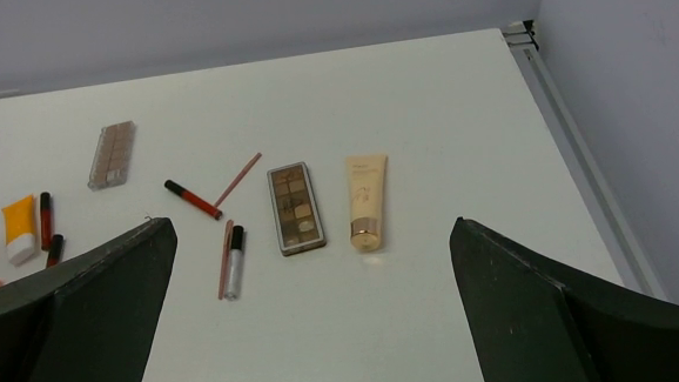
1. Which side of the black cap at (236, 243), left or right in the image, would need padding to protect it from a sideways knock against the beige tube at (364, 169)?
right
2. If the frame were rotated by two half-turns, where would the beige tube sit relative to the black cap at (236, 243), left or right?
right
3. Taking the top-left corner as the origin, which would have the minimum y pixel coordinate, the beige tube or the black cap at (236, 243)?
the beige tube
